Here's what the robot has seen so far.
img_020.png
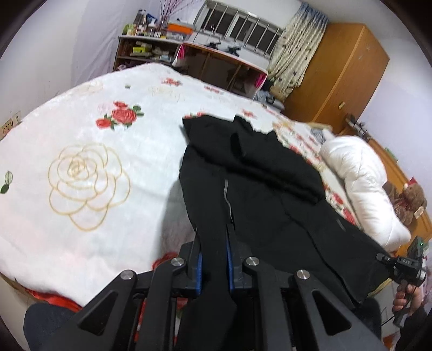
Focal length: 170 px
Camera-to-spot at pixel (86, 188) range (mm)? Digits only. 235
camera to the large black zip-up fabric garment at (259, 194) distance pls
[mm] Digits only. 379
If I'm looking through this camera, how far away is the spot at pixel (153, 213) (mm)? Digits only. 272
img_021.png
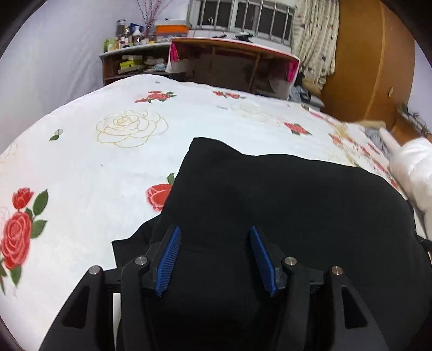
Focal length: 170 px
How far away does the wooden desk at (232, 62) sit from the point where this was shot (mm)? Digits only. 1233
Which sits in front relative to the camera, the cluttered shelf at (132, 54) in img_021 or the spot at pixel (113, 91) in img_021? spot at pixel (113, 91) in img_021
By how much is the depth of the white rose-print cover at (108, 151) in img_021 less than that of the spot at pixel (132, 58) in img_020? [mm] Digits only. 972
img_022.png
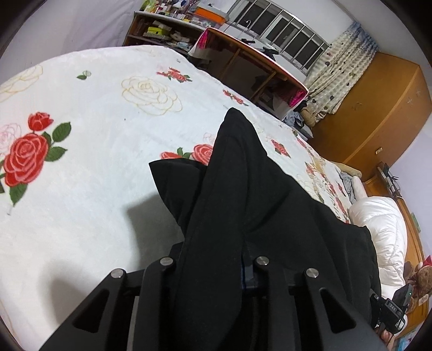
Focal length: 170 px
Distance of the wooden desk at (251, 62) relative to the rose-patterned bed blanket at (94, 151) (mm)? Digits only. 1672
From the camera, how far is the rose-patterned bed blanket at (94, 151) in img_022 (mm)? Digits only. 189
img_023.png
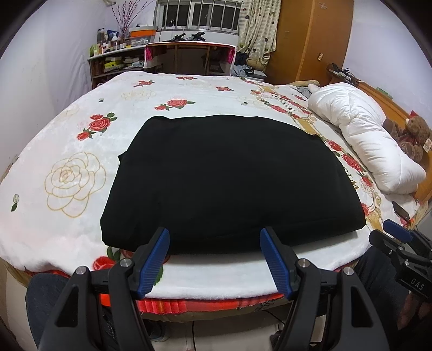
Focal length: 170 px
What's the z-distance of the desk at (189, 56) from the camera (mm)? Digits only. 1570
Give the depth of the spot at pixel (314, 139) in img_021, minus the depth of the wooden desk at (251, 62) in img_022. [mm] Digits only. -826
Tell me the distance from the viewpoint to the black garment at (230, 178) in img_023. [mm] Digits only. 243
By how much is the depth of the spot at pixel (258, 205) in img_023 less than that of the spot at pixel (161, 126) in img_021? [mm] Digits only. 119
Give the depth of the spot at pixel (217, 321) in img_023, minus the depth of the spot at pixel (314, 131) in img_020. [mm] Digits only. -917
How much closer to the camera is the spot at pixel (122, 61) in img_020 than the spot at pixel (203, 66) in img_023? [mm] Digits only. 360
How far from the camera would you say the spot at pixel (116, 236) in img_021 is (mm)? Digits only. 152
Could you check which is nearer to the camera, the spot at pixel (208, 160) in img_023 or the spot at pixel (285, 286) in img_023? spot at pixel (285, 286) in img_023
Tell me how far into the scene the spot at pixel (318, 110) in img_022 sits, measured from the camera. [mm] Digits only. 1376
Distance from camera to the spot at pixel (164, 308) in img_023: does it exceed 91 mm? yes
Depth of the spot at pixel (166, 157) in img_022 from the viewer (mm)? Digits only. 265
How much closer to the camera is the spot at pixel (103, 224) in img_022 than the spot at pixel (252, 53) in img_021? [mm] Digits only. 721
